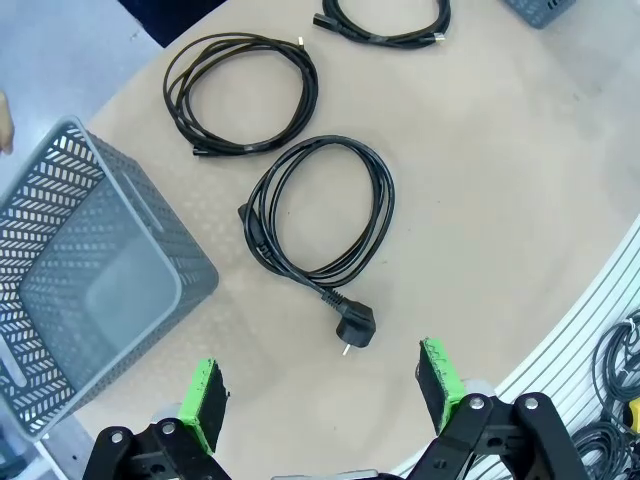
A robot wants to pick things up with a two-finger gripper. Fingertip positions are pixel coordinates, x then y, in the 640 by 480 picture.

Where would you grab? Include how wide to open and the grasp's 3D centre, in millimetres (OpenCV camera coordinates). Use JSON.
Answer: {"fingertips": [[277, 288], [309, 255]], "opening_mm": 49, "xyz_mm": [-27, 30, 381]}

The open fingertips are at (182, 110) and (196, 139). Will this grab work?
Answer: No

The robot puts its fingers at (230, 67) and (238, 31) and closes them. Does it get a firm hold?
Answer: Yes

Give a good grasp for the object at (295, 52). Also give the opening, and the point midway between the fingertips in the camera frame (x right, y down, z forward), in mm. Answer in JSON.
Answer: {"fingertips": [[173, 135], [205, 114]], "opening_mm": 45, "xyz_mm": [-150, -139, 387]}

